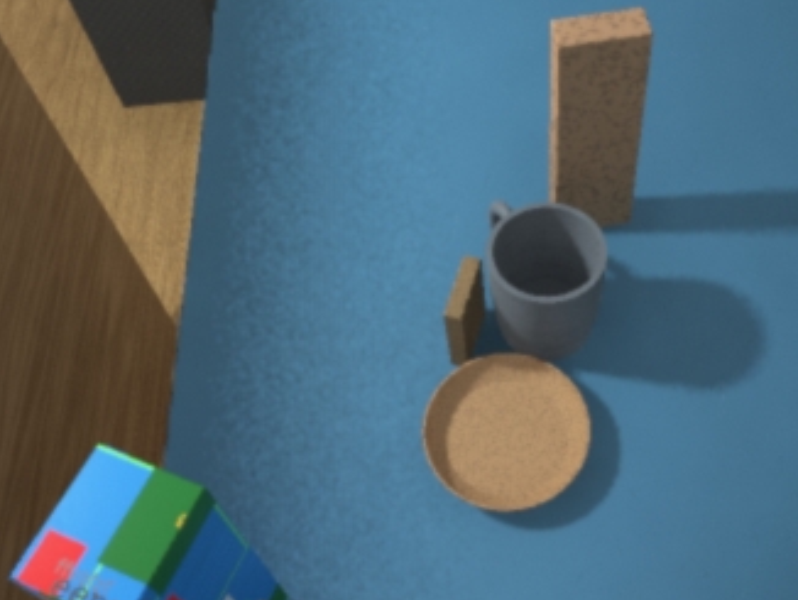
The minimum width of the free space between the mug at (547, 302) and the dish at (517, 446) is 0.5 cm.
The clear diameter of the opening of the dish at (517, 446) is 10.8 cm.
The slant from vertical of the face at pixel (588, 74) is 0°.
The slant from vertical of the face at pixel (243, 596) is 0°.
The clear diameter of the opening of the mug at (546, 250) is 7.2 cm.
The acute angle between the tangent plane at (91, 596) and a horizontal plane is 1°.
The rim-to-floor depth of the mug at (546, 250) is 8.3 cm.
